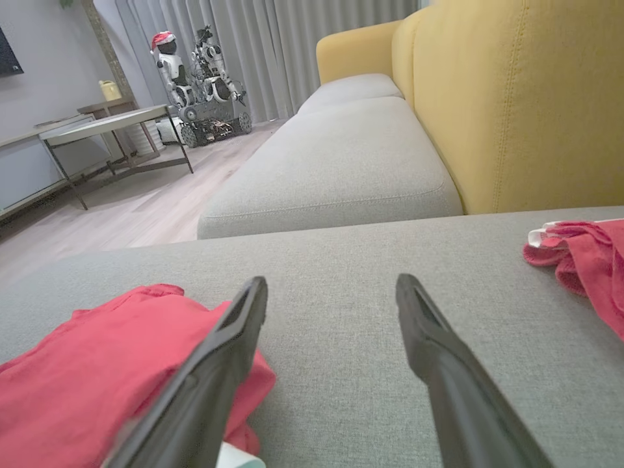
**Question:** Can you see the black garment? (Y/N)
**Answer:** N

**Question:** When you look at this picture and think about how far things are from the camera, which would you say is nearer, the surface at (103, 117) or the surface at (338, 143)?
**Answer:** The surface at (338, 143)

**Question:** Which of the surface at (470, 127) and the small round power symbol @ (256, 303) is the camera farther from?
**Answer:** No small round power symbol visible

**Question:** Which one is deeper in the image, the surface at (3, 275) or the surface at (64, 78)?
**Answer:** The surface at (64, 78)

